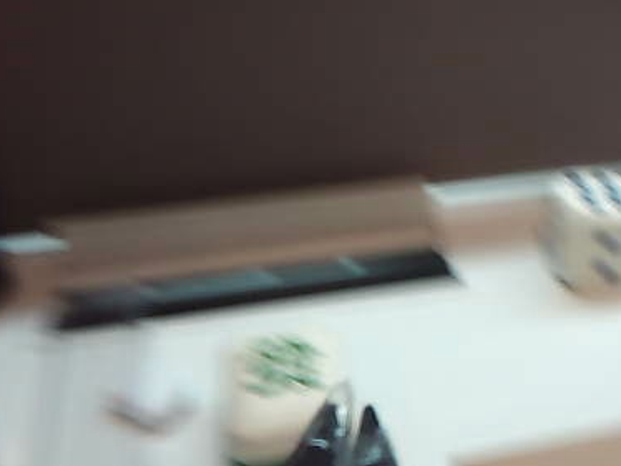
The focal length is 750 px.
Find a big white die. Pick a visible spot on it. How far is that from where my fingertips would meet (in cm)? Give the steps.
Where the fingertips would meet: at (345, 436), depth ≈ 9.5 cm
Big white die: at (598, 231), depth ≈ 67.1 cm
Ahead = object depth - fingertip depth = 67.1 - 9.5 = 57.6 cm
Right of the fingertips ≈ 16.9 cm
Down from the fingertips ≈ 4.8 cm
Straight-line distance = sqrt(ahead^2 + right^2 + down^2) = sqrt(57.6^2 + 16.9^2 + 4.8^2) = 60.2 cm
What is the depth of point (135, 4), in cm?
65.9
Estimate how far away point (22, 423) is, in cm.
56.9
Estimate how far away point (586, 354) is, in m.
0.626
